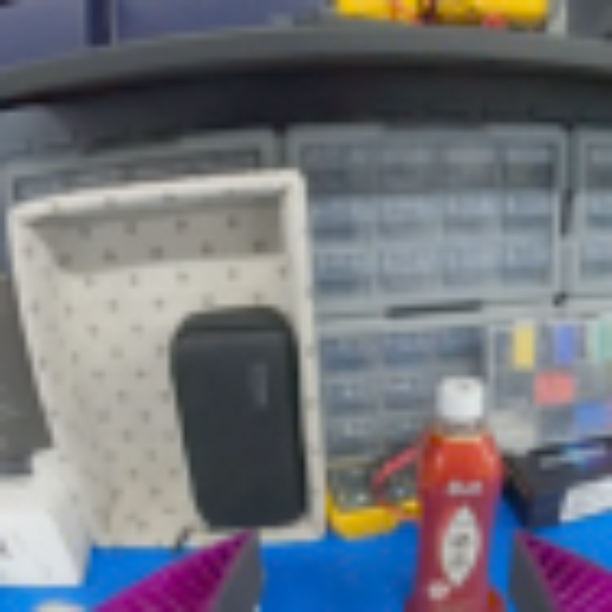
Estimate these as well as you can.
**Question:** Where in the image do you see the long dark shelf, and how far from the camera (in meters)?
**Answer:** (367,48), 0.357 m

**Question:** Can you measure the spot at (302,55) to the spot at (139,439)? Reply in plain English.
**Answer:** A straight line from the spot at (302,55) to the spot at (139,439) would be 0.421 m long.

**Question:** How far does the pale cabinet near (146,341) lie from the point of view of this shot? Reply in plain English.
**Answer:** The pale cabinet near (146,341) lies at roughly 0.548 m from the camera.

